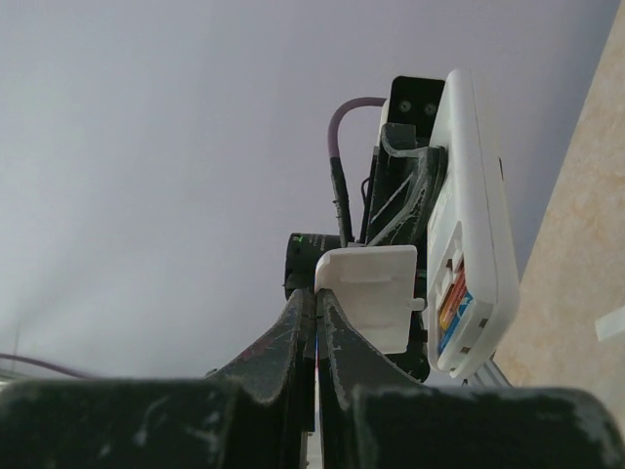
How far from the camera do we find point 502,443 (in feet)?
0.099

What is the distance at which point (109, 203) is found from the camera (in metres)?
0.742

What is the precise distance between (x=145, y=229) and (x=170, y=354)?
24.0 centimetres

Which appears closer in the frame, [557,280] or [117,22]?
[557,280]

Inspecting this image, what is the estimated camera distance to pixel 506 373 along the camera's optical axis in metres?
0.647

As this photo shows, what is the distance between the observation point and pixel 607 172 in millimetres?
520

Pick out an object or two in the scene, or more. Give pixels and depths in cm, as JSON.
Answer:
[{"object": "remote", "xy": [478, 187], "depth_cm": 13.9}, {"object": "thin cover", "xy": [370, 294], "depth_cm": 15.0}]

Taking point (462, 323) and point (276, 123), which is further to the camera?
point (276, 123)

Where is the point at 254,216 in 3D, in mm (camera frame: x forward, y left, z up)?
(733, 99, 31)

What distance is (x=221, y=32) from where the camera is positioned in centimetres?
67.2

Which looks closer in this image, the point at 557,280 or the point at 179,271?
the point at 557,280

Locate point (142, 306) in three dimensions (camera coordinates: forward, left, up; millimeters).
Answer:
(780, 311, -131)

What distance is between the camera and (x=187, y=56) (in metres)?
0.682

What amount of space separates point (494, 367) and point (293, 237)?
1.701ft

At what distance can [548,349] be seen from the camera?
1.831 ft

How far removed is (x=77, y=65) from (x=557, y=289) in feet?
2.659

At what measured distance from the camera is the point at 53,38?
0.688 metres
